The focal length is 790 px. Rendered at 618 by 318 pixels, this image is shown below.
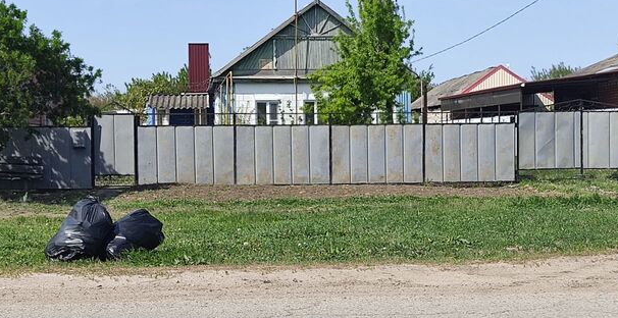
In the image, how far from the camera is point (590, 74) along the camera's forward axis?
103ft

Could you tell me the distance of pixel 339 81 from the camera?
27808 mm

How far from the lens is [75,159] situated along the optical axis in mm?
22553

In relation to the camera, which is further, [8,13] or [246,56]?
[246,56]

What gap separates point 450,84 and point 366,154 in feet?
132

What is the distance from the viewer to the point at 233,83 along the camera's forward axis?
35.2m

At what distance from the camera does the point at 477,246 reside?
11.9 meters

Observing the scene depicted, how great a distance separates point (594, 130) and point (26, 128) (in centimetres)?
1710

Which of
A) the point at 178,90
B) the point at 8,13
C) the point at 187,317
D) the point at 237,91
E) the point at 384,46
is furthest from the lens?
the point at 178,90

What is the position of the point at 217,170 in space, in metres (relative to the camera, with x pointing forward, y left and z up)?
(23.15, 2.67, -0.34)

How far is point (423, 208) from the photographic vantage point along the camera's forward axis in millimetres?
18132

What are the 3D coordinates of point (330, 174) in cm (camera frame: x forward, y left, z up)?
(2356, -65, -47)

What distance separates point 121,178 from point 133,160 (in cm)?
220

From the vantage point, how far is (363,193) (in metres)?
21.7

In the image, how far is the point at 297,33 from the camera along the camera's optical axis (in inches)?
1418

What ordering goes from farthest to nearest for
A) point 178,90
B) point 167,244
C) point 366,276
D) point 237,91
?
point 178,90
point 237,91
point 167,244
point 366,276

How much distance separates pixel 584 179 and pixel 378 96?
7259mm

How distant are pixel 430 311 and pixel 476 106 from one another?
33715mm

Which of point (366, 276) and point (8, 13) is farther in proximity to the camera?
point (8, 13)

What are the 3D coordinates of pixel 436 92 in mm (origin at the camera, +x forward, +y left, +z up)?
(61240, -9899, 5167)

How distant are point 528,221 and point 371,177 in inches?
362

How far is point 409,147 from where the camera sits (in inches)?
937

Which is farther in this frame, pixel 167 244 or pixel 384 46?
pixel 384 46
